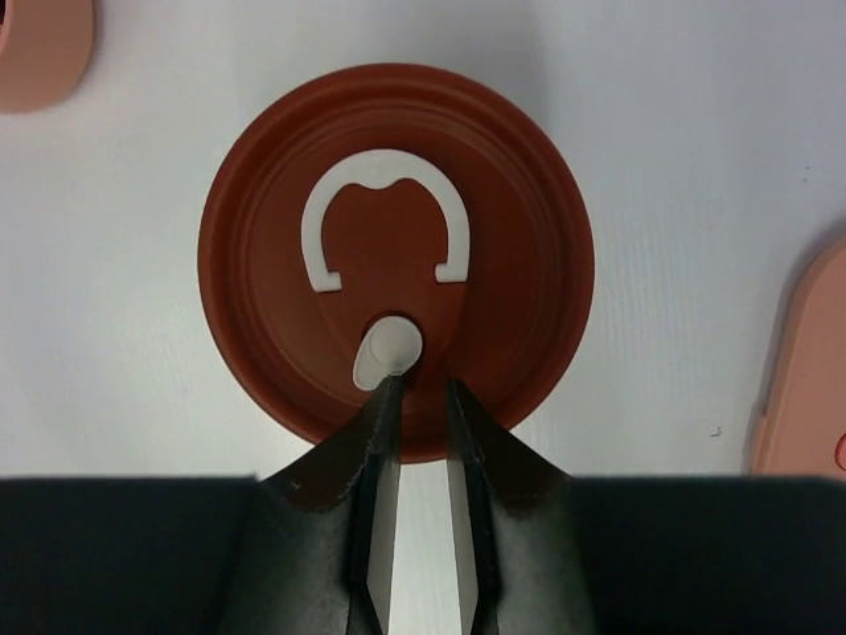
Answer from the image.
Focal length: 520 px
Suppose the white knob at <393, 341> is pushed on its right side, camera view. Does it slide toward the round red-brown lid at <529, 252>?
no
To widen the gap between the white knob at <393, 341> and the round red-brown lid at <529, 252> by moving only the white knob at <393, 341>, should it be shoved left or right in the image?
left
